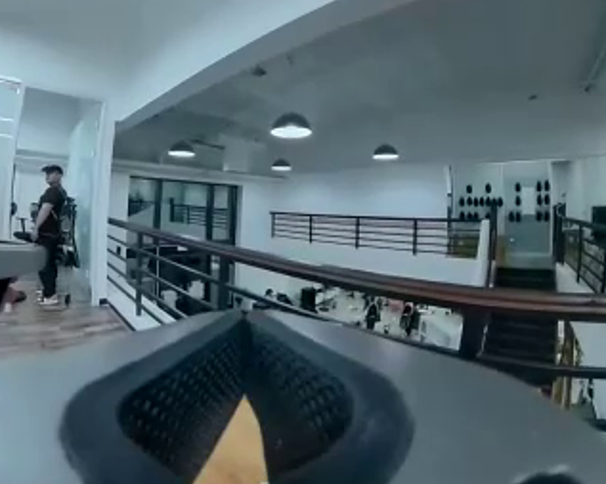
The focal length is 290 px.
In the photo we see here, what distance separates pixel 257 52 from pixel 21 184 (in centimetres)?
500.7

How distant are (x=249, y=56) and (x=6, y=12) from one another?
107.91 inches

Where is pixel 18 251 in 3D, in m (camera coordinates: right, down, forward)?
(-0.246, 0.024, 0.187)

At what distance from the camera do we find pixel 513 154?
15.623 feet

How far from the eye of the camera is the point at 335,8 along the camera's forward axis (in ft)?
3.330

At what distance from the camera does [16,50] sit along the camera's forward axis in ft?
5.036

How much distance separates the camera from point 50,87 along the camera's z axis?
1.910 m

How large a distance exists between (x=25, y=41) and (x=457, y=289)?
382.9 cm

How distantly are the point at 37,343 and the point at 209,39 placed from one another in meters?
2.731

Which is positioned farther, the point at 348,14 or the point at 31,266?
the point at 348,14

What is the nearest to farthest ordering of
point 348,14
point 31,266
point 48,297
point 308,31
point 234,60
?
1. point 31,266
2. point 348,14
3. point 308,31
4. point 234,60
5. point 48,297

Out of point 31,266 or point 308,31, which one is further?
point 308,31

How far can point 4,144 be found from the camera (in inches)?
68.58

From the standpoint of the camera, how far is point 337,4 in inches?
38.98

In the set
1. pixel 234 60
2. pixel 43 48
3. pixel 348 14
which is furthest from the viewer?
pixel 43 48

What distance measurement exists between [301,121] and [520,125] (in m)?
4.306

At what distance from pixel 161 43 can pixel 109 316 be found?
9.059ft

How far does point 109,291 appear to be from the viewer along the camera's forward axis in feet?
9.697

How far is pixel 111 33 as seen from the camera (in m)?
2.208

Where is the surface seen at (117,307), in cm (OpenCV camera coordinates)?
(-184.2, 74.9, 264.5)

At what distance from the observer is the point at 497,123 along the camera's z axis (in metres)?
4.719

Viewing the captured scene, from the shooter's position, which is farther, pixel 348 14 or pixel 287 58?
pixel 287 58

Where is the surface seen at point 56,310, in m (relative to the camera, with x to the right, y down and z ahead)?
(-2.472, 0.864, 2.413)
